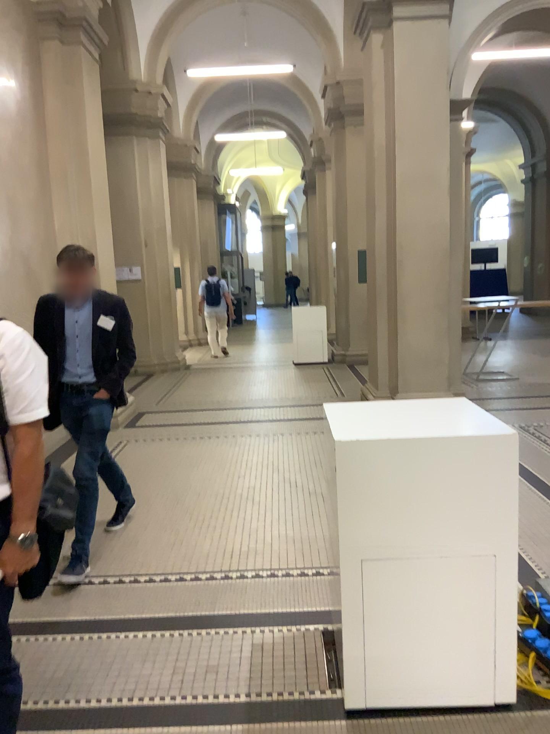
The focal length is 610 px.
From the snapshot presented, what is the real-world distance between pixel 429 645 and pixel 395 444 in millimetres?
726

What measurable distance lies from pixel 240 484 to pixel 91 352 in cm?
161

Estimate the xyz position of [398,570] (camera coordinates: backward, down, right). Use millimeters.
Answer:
(-2088, 722, 425)

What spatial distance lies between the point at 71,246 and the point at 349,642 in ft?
7.88

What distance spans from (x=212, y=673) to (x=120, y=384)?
1695 millimetres

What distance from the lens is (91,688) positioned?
233 cm

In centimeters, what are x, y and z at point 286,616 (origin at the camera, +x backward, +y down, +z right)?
(-278, 117, 6)

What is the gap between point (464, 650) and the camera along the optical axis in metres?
2.12

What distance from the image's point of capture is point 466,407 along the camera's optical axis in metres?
2.33

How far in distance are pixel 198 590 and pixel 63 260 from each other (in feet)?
6.02

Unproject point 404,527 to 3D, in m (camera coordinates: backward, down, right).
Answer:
(-2.06, 0.57, 0.44)

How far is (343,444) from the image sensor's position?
2061mm

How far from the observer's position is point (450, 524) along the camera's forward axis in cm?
206

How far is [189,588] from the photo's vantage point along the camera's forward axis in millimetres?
3061

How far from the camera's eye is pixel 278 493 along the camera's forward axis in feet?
14.1

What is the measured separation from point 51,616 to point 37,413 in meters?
1.53

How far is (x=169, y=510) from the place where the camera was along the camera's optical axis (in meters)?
4.05

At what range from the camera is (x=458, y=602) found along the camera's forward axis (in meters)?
2.10
